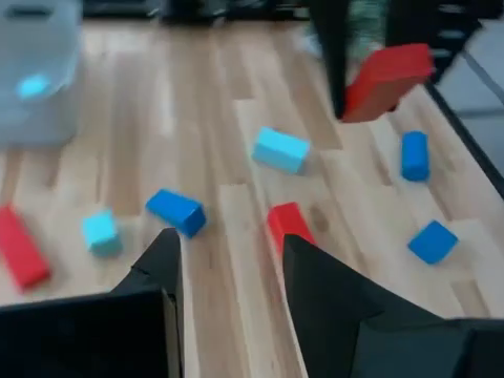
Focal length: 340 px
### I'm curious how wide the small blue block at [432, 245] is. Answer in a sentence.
The width of the small blue block at [432, 245] is 3.9 cm.

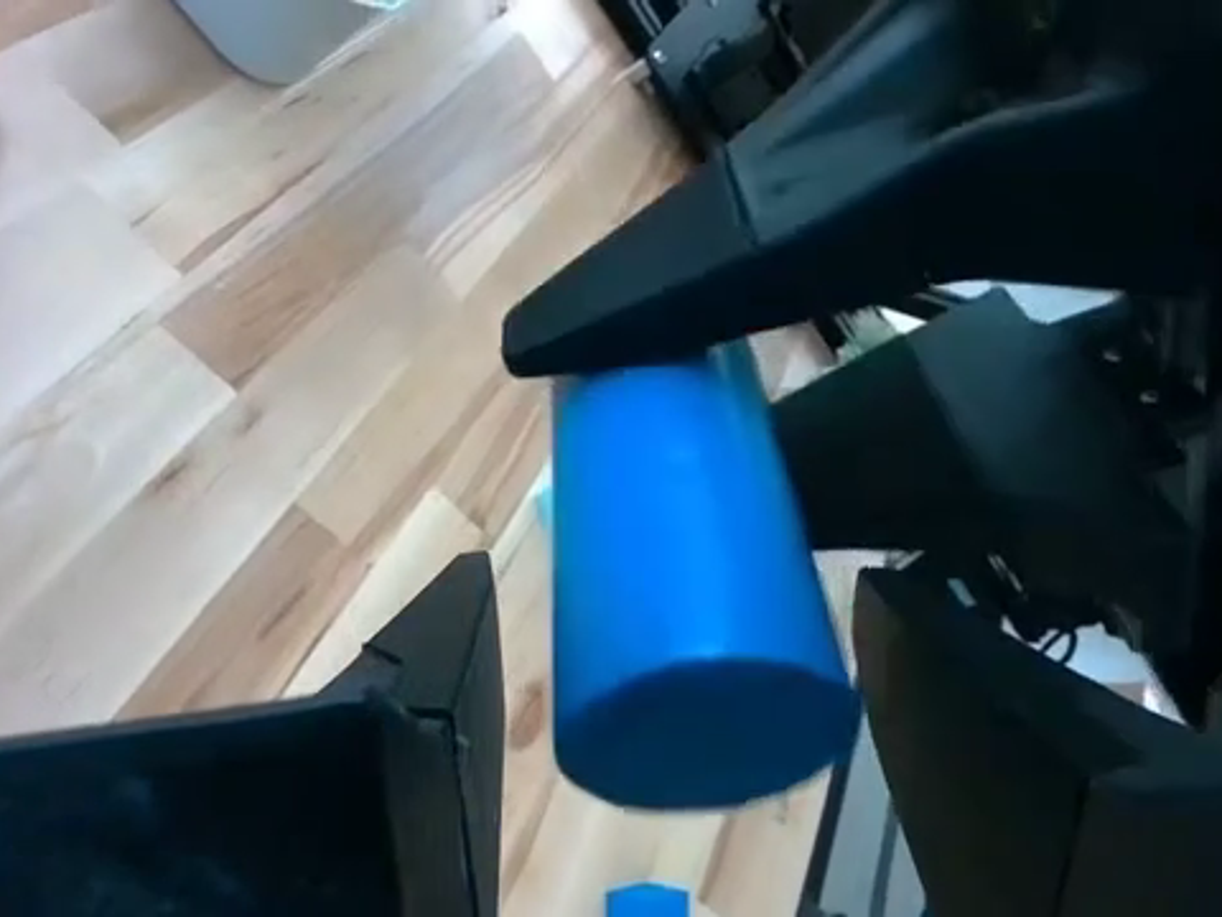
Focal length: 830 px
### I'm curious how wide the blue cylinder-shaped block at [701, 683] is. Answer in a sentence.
The width of the blue cylinder-shaped block at [701, 683] is 2.8 cm.

